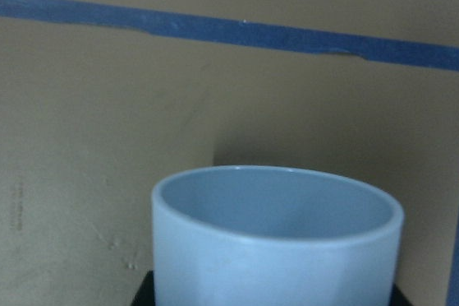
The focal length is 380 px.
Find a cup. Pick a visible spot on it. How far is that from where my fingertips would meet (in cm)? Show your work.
Where the fingertips would meet: pixel (261, 282), depth: about 16.0 cm
Cup: pixel (270, 254), depth: about 9.9 cm
Ahead = object depth - fingertip depth = 9.9 - 16.0 = -6.1 cm
Right of the fingertips: about -0.2 cm
Down from the fingertips: about -2.9 cm
Distance = sqrt(ahead^2 + right^2 + down^2) = sqrt((-6.1)^2 + (-0.2)^2 + (-2.9)^2) = 6.8 cm
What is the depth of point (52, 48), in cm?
15.7
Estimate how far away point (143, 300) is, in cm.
12.5
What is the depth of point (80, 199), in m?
0.161
